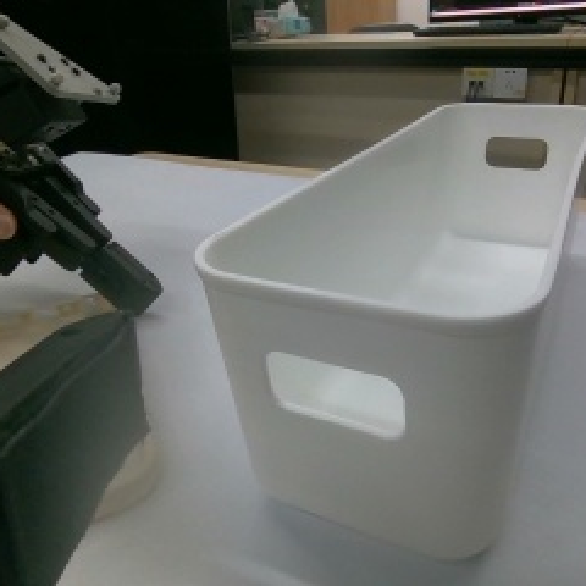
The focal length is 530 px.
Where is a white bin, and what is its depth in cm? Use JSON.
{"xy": [406, 321], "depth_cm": 12.0}
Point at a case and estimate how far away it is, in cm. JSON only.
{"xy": [3, 333], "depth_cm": 30.2}
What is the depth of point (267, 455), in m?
0.177
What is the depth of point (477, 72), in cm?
142.2
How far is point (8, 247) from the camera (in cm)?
27.9
